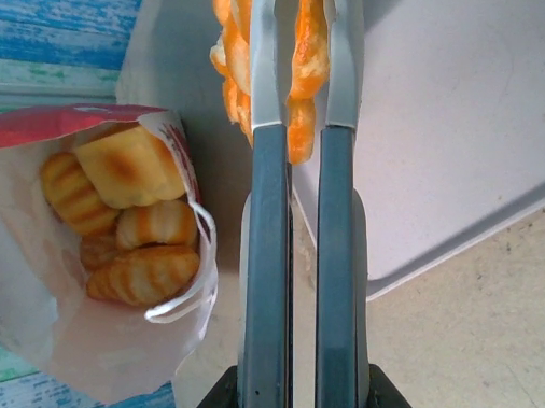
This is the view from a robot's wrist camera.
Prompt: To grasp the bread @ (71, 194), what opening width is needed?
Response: 4.2 cm

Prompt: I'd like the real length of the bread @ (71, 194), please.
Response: 8.8 cm

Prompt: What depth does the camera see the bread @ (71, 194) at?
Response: 39.5 cm

